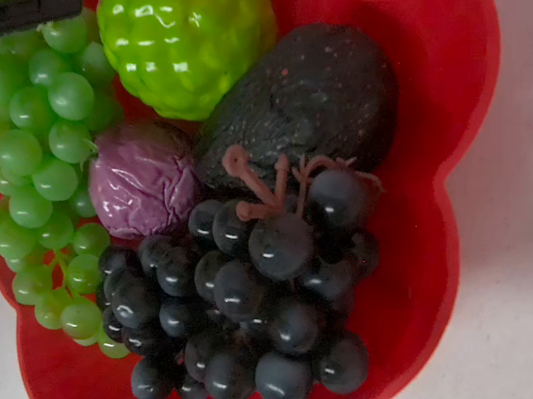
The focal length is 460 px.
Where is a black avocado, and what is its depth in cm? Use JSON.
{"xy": [312, 103], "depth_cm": 17.0}
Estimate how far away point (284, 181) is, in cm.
16.0
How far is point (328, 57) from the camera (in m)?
0.17
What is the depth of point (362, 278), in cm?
16.1
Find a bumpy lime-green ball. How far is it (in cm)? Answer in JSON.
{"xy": [187, 25], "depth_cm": 19.1}
